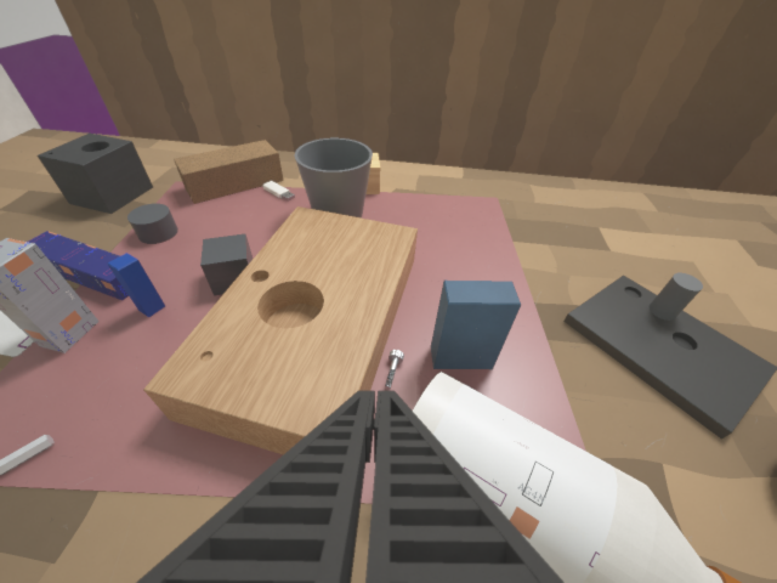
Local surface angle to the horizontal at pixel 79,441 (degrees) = 0
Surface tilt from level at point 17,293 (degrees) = 90
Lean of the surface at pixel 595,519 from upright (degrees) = 73
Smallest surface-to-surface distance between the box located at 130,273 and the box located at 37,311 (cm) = 3.0
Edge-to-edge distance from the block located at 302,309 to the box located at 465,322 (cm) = 3.6
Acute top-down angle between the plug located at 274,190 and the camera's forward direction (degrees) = 53
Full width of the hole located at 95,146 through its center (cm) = 2.8
